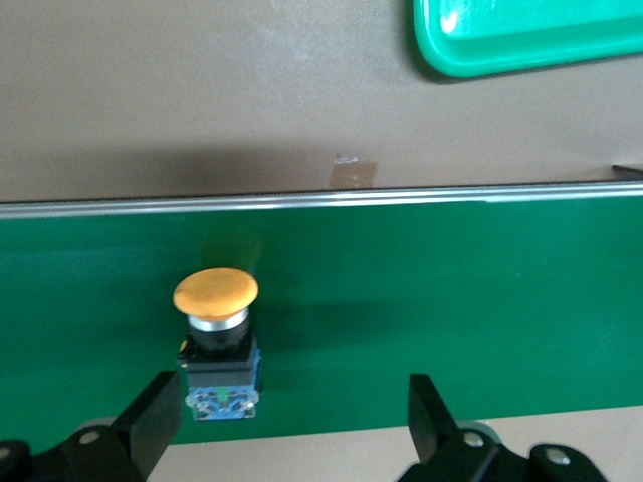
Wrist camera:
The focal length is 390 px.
[INFO] the orange-yellow cap left/right from fingers: left by 4.1 centimeters
[INFO] EE-frame vertical error the green tray located at (467, 37): up by 17.5 centimeters
[INFO] end effector to the orange-yellow cap axial: 2.8 centimeters
[INFO] vertical aim offset for the orange-yellow cap, gripper frame: up by 3.2 centimeters
[INFO] the green tray located at (467, 37) forward distance from tips along the approach axis: 9.1 centimeters
[INFO] sideways offset of the green tray located at (467, 37) from fingertips: right by 9.9 centimeters
